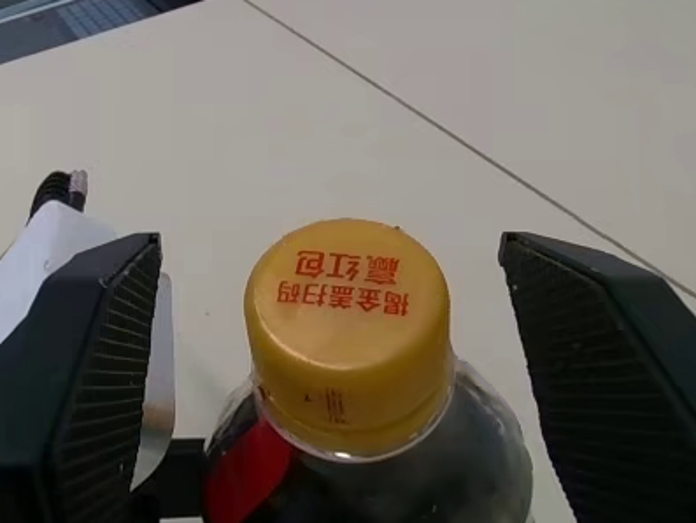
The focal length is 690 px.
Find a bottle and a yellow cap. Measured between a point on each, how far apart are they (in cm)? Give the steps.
Bottle: pixel (367, 483), depth ≈ 10.4 cm
Yellow cap: pixel (348, 304), depth ≈ 9.3 cm
Difference across the image ≈ 2.9 cm
Depth difference = 10.4 − 9.3 = 1.1 cm
Total distance = √(difference across the image² + depth difference²) = √(2.9² + 1.1²) = 3.1 cm
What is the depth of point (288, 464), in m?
0.107
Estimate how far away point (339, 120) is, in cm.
41.0
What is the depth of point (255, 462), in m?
0.113
